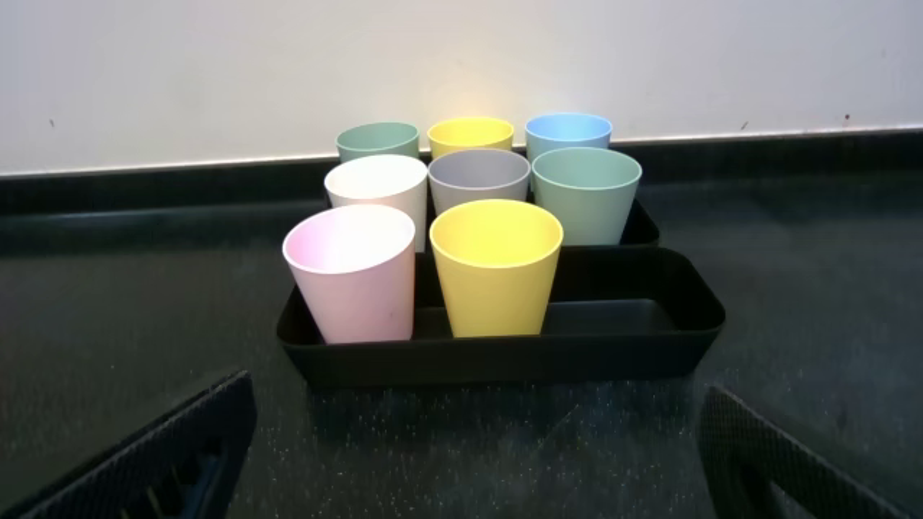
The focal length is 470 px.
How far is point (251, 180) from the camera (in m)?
0.512
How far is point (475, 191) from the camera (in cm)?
32.1
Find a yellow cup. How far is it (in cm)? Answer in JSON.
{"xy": [495, 237], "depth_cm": 30.4}
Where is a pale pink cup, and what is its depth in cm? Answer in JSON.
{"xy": [348, 247], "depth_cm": 30.3}
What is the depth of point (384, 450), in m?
0.252
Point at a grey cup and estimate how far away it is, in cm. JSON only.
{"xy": [472, 173], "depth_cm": 37.4}
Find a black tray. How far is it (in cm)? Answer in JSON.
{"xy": [636, 310], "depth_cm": 33.1}
